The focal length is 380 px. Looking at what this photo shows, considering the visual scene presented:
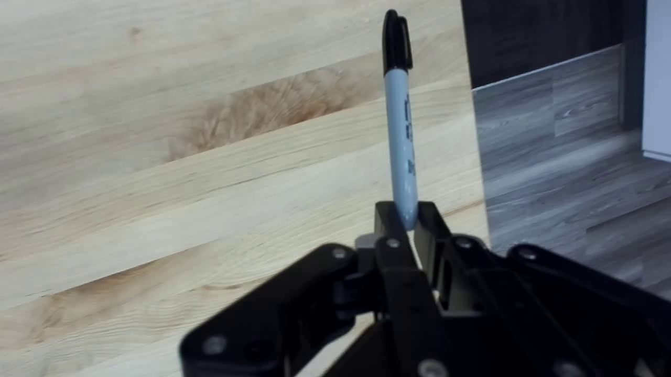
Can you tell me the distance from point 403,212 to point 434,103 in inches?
9.88

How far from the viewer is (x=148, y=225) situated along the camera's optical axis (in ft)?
1.17

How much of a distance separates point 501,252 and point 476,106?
640 millimetres

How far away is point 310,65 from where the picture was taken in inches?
13.73

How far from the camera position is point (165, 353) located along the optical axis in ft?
1.31

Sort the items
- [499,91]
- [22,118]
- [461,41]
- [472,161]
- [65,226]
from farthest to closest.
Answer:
[499,91] > [472,161] > [461,41] > [65,226] > [22,118]

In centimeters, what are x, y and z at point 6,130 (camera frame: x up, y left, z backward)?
(4.8, 26.5, -30.9)

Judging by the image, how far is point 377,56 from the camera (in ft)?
1.18

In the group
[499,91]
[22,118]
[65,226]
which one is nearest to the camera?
[22,118]

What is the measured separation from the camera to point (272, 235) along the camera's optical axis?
1.279ft

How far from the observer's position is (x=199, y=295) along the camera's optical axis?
1.279 ft

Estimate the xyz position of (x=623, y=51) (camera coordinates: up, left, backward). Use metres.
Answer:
(0.522, -1.072, -1.446)

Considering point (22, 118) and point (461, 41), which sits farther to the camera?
point (461, 41)

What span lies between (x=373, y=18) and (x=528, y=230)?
4.944 feet

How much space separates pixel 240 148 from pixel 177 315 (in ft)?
0.61

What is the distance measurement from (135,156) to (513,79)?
4.480 feet

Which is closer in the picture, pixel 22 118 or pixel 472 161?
pixel 22 118

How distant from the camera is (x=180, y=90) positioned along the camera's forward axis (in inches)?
12.99

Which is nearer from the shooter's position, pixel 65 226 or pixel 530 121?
pixel 65 226

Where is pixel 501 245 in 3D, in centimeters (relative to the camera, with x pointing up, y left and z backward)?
(-23.0, -68.4, -160.1)

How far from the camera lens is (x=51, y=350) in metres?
0.37

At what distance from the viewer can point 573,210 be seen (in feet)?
5.34

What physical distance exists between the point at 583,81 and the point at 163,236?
159.7 centimetres
